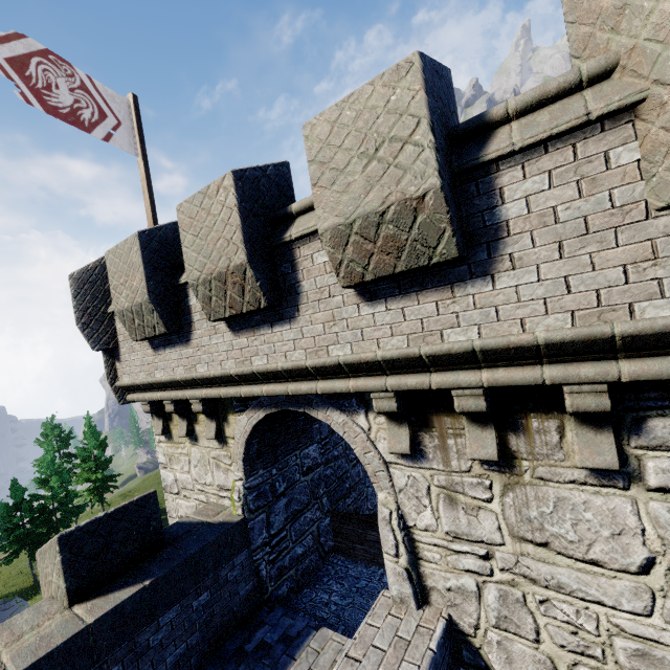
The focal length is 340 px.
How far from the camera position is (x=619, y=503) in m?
3.17

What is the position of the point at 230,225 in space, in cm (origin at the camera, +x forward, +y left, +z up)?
(437, 136, 143)

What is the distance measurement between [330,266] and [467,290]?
168cm

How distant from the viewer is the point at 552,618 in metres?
3.59

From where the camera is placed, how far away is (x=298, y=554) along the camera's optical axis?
7098mm

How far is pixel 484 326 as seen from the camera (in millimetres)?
3244

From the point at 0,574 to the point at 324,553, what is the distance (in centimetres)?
4563

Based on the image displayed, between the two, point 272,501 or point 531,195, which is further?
point 272,501

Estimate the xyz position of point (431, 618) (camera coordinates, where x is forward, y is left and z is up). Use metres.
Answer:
(4.20, -1.21, -3.55)

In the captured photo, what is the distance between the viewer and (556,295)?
2893 millimetres

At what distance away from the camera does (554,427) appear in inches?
134

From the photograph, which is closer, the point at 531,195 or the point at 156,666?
the point at 531,195

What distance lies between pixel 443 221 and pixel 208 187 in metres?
3.25

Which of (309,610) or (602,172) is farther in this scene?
(309,610)

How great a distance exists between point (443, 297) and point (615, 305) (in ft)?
4.48

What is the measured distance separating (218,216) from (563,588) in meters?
5.89

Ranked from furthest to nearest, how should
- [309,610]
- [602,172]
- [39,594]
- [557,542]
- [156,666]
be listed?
[39,594] > [309,610] > [156,666] > [557,542] > [602,172]

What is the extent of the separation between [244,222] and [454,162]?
2573 mm

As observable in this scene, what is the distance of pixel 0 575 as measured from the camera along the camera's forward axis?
32.9 m

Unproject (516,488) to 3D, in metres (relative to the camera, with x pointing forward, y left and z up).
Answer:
(3.67, -1.99, -1.68)

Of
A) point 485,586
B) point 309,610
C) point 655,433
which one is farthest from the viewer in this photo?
point 309,610

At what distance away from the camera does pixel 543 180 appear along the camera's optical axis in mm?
2861

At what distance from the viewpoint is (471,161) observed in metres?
3.08
